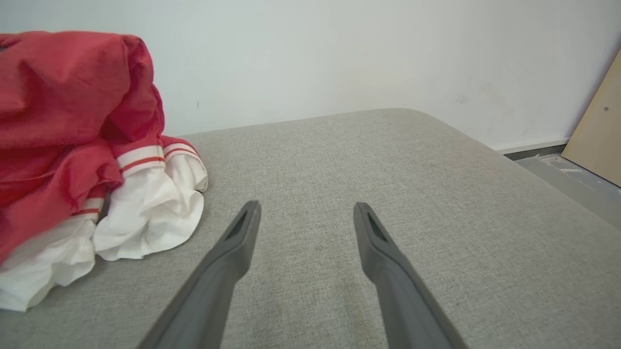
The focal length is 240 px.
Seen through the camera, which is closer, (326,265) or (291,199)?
(326,265)

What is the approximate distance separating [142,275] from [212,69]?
473 mm

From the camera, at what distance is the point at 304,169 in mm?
263

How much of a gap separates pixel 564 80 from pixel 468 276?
981 mm

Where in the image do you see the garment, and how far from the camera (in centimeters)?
(58, 96), 13.8 centimeters

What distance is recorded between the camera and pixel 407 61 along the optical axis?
1.937ft

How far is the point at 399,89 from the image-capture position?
0.63 metres

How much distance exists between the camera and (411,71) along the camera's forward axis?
606 mm

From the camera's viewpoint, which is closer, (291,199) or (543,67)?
(291,199)

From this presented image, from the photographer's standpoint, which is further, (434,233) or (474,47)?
(474,47)

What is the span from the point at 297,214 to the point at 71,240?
0.524 feet

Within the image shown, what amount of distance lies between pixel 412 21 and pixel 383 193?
1.693 feet

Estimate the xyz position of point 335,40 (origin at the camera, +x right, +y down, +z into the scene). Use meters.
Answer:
(0.064, -0.304, 0.532)

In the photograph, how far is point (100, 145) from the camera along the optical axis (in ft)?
0.57

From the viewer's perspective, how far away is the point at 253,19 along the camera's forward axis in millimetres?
480

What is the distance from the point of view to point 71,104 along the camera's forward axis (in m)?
0.14

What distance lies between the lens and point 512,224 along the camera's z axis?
19.7 centimetres

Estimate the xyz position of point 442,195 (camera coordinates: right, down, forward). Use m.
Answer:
(0.128, 0.019, 0.225)
